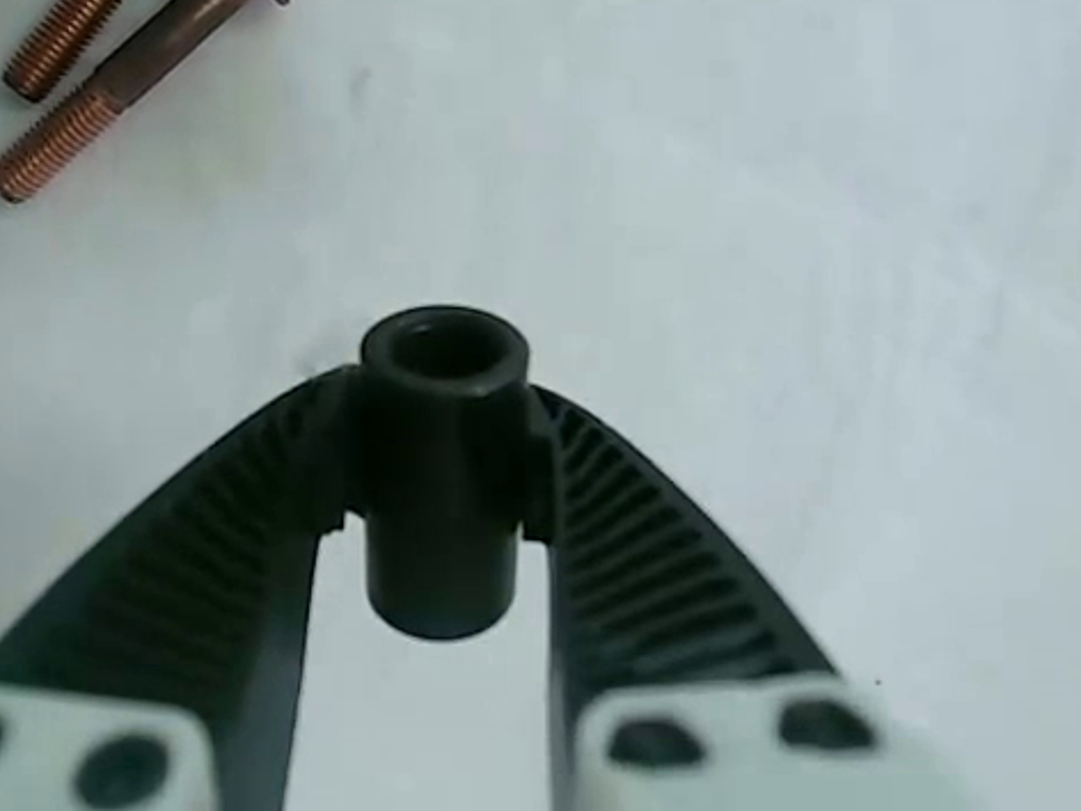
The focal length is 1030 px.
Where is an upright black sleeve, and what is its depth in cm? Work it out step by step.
Position in the image: (443, 502)
Edge pixels: (453, 308), (453, 640)
Size in pixels = 640 - 308 = 332 px
Physical size: about 4.4 cm
Depth = focal length * physical size / size in pixels = 1030 * 4.4 / 332 = 13.7 cm
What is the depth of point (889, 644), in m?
0.227
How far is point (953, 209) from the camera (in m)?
0.230
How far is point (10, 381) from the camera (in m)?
0.205
